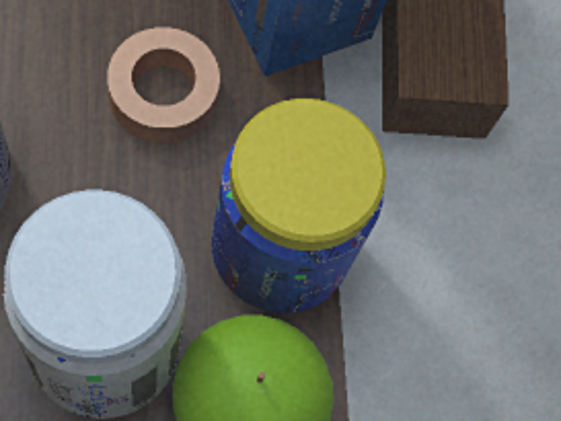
- hey which is further back, the spot at x=50, y=280 or the spot at x=284, y=3
Answer in a sentence.
- The spot at x=284, y=3 is further away.
- how far the spot at x=461, y=89 from the spot at x=111, y=323
Measure in metres. Answer in a sentence.
- It's about 0.23 metres.
- what is distance of the spot at x=461, y=89 to the camera
Measure in metres. Tell me briefly.
- 0.54 metres or so.
- Which of the spot at x=206, y=179 and the spot at x=111, y=323 is at the greater distance from the camera? Tell me briefly.
- Farther: the spot at x=206, y=179
